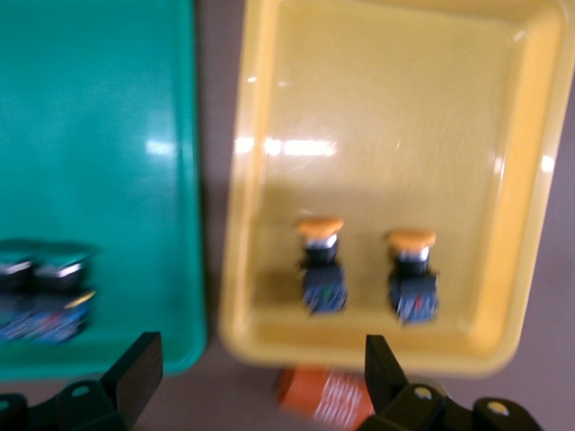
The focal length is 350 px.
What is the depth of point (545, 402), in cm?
35.0
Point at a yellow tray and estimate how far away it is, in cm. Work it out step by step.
Pixel: (530, 179)
Edges: (233, 167), (548, 193)
Apparent span = sqrt((548 - 233)^2 + (193 - 167)^2) = 316 px
Physical span: about 27.1 cm
Depth = focal length * physical span / apparent span = 350 * 27.1 / 316 = 30.0 cm
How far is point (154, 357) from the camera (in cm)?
14.2
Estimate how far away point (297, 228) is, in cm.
30.4
